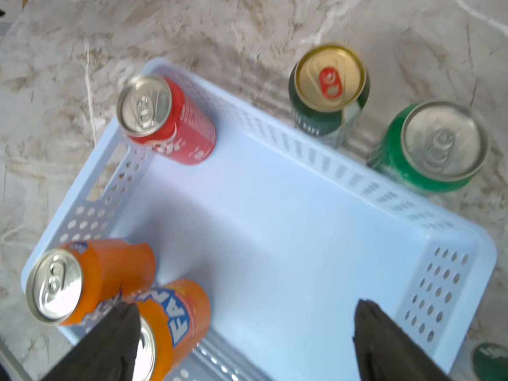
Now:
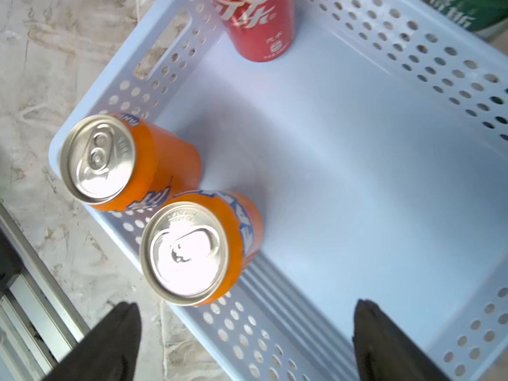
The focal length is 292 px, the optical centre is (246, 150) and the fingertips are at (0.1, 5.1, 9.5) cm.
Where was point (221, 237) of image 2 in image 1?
[150, 335]
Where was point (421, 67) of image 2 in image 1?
[305, 159]
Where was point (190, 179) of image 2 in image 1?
[147, 274]
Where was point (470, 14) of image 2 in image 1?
[315, 126]
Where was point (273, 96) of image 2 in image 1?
[208, 190]
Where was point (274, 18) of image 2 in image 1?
[185, 144]
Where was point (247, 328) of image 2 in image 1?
out of view
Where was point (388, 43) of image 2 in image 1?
[279, 143]
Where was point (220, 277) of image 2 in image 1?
[152, 369]
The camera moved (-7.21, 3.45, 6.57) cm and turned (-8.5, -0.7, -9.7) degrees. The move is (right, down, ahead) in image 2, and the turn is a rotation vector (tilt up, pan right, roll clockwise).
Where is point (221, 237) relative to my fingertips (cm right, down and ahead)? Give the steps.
In image 1: (150, 335)
Lens distortion: small
Corrected for the turn = (150, 335) rotated by (8.5, 0.7, 9.7) degrees = (137, 262)
Shift in x = 137 - 221 = -84 px
Pixels from centre = 137 - 246 = -109 px
Depth = (focal length · move right - pixels from centre · move ahead) / shift = (292 · (-7.21) - (-109) · 6.57) / (-84) = (-2105.32 - (-716.13)) / (-84) = -1389.19 / (-84) = 16.5 cm
Right of the camera ≈ -1.4 cm
Down from the camera ≈ 4.6 cm
Offset = (right, down, depth) - fingertips = (-1.4, 4.6, 16.5) - (0.1, 5.1, 9.5) = (-1.5, -0.5, 7.0) cm
Between the fingers? no
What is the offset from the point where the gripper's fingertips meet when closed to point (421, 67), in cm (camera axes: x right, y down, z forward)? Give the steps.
In image 1: (305, 159)
Lens distortion: small
Corrected for the turn = (305, 159) rotated by (8.5, 0.7, 9.7) degrees = (310, 126)
Shift in x = 310 - 421 = -111 px
Pixels from centre = 310 - 246 = 64 px
Depth = (focal length · move right - pixels from centre · move ahead) / shift = (292 · (-7.21) - 64 · 6.57) / (-111) = (-2105.32 - 420.48) / (-111) = -2525.8 / (-111) = 22.8 cm
Right of the camera ≈ 13.6 cm
Down from the camera ≈ -6.0 cm
Offset = (right, down, depth) - fingertips = (13.6, -6.0, 22.8) - (0.1, 5.1, 9.5) = (13.5, -11.1, 13.3) cm
Between the fingers? no
